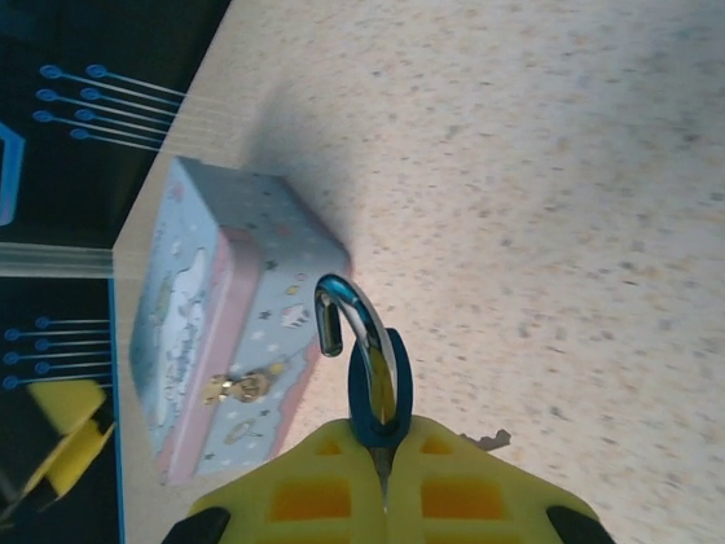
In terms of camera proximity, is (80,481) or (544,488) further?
(80,481)

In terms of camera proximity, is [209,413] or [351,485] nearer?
[351,485]

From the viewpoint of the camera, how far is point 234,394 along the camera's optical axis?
292 millimetres

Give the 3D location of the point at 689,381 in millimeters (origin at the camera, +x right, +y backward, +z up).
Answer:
(98, -149, -33)

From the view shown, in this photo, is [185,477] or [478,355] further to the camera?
[185,477]

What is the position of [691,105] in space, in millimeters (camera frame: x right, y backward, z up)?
(102, -151, 51)

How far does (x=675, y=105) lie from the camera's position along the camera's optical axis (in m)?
0.154

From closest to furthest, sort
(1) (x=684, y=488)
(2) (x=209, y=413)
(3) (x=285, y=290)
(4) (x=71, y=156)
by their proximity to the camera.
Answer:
(1) (x=684, y=488)
(3) (x=285, y=290)
(2) (x=209, y=413)
(4) (x=71, y=156)

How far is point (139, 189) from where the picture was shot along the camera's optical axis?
0.741 m

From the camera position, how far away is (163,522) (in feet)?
1.834

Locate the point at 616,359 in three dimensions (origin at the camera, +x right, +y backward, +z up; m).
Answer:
(0.085, -0.167, -0.029)

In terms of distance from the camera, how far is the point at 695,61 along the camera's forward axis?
15.0cm

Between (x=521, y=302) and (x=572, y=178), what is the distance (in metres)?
0.051

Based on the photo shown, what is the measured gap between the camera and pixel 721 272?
0.143 meters

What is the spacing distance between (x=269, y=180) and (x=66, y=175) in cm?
47.8

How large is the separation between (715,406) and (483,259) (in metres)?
0.098

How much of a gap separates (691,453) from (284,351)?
20.7cm

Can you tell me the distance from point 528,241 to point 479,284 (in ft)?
0.098

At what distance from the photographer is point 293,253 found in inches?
10.66

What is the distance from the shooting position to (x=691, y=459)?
147mm

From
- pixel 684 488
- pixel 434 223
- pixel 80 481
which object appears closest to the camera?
pixel 684 488

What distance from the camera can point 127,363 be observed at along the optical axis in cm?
73.4

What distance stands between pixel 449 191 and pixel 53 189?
666mm
